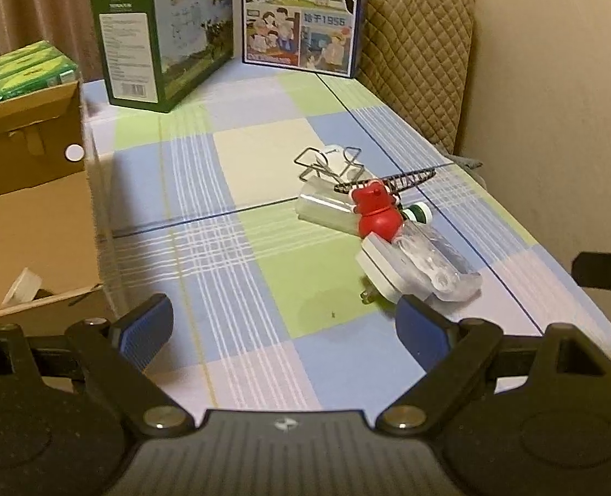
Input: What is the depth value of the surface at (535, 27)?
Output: about 75.2 centimetres
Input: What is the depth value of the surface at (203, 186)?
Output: about 47.7 centimetres
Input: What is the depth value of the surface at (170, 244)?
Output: about 40.7 centimetres
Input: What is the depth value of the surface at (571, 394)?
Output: about 6.2 centimetres
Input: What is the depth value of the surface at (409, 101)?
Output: about 92.4 centimetres
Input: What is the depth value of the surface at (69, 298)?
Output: about 19.5 centimetres
